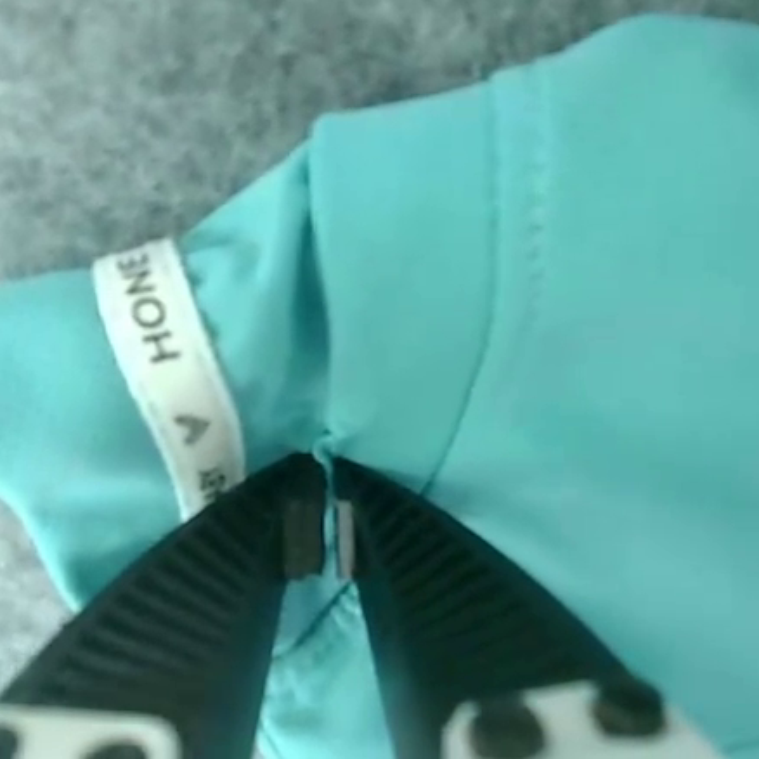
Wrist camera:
Can you estimate how long the white neck label is?
[1] 3.6 centimetres [2] 1.7 centimetres [3] 2.5 centimetres
[1] 3.6 centimetres

What's the camera depth reading for the teal shirt?
[1] 18.3 centimetres [2] 5.3 centimetres [3] 9.9 centimetres [4] 2.9 centimetres
[3] 9.9 centimetres

Let's figure out how wide the white neck label is.
[1] 5.0 centimetres [2] 2.4 centimetres [3] 1.1 centimetres [4] 10.5 centimetres
[3] 1.1 centimetres

